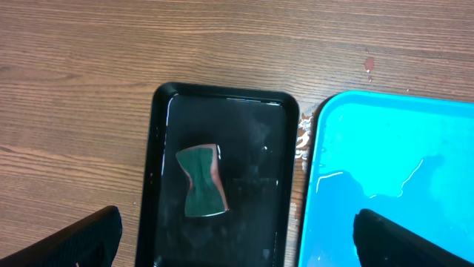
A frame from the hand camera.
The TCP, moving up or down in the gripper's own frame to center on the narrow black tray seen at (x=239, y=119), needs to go 6 centimetres down.
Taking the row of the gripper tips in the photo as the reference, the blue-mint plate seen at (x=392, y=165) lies above it.
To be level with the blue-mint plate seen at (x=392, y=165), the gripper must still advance 20 centimetres.
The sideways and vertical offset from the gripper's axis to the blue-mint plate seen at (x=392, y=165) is 21 centimetres right and 11 centimetres down.
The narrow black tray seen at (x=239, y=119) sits 25 centimetres from the gripper's fingertips.
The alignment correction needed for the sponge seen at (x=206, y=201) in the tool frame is 4 centimetres left and 14 centimetres down.
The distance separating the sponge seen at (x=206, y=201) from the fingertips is 22 centimetres.
